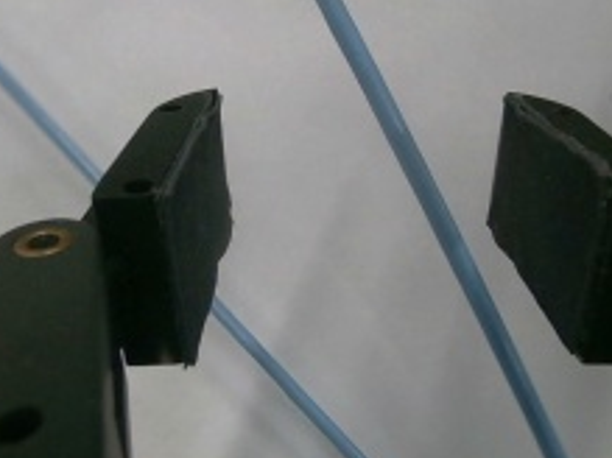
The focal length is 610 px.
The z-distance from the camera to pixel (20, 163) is 198mm.
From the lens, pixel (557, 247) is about 95mm away.
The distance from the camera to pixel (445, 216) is 222mm.
